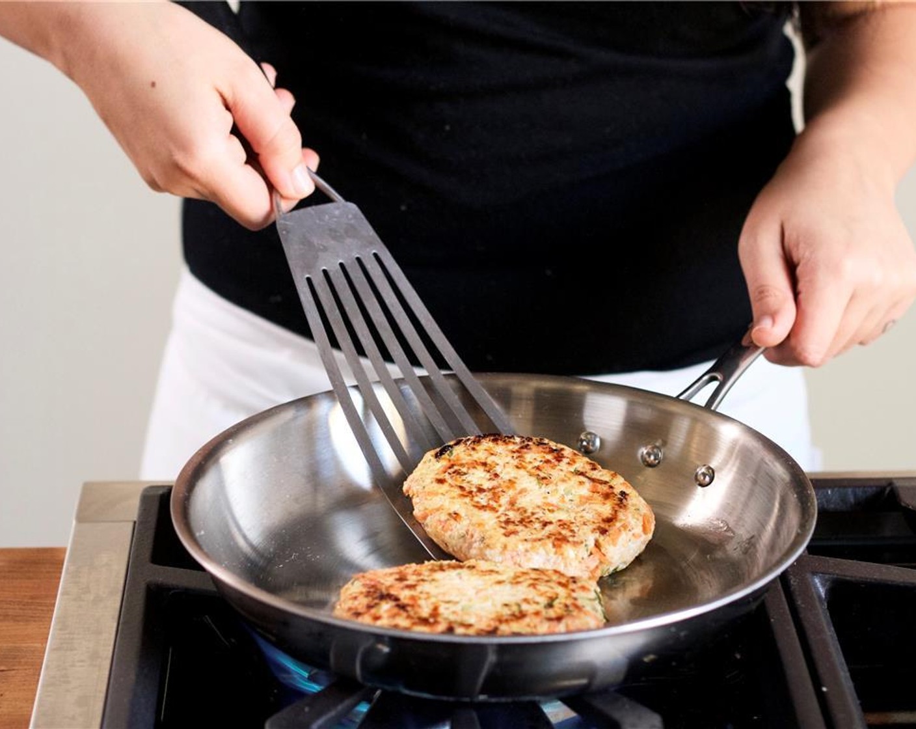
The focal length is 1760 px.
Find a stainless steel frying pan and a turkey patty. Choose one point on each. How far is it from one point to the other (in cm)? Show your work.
Stainless steel frying pan: at (341, 528), depth: about 72.3 cm
Turkey patty: at (529, 506), depth: about 70.7 cm
Offset across the image: about 7.7 cm
Depth offset = 72.3 - 70.7 = 1.6 cm
Distance = sqrt(offset across the image^2 + depth offset^2) = sqrt(7.7^2 + 1.6^2) = 7.9 cm
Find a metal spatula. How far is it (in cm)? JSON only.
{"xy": [381, 329], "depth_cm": 75.4}
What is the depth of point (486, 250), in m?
0.923
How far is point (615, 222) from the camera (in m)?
0.931
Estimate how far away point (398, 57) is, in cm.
89.5
